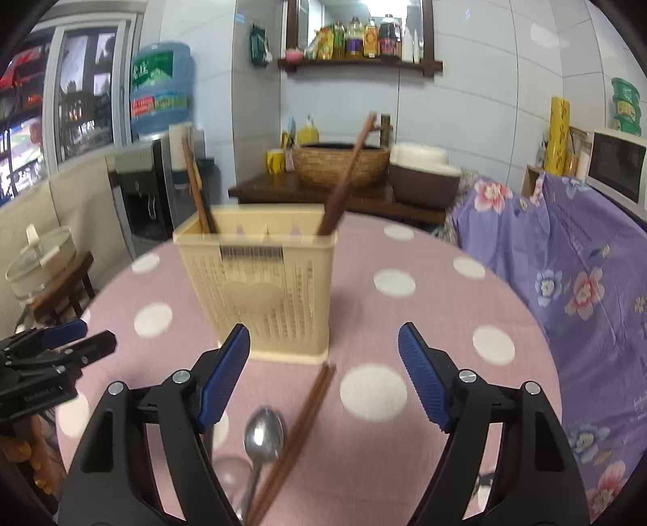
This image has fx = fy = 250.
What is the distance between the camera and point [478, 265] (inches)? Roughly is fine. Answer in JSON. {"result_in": 18}
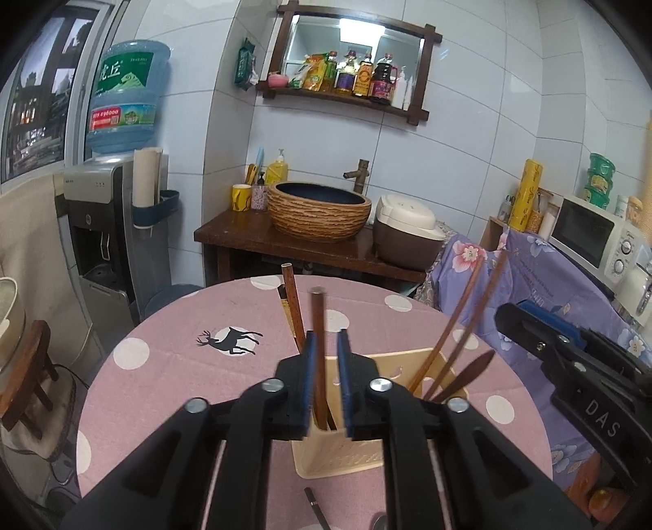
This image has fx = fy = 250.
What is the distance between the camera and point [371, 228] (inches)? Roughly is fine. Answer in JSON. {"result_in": 42}
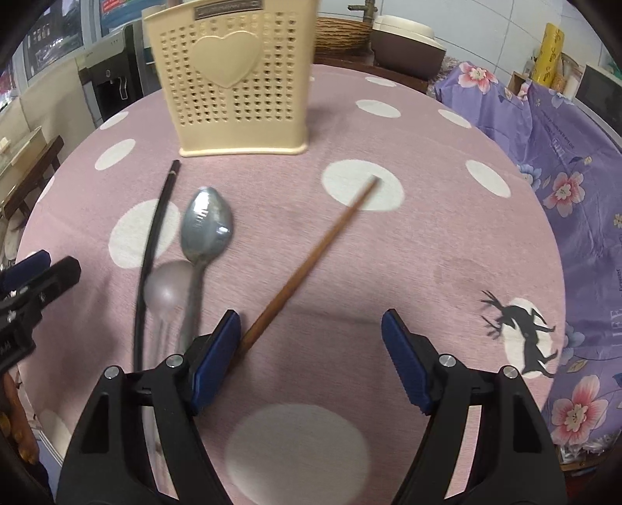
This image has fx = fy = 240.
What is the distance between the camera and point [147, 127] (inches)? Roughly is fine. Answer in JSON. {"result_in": 10}
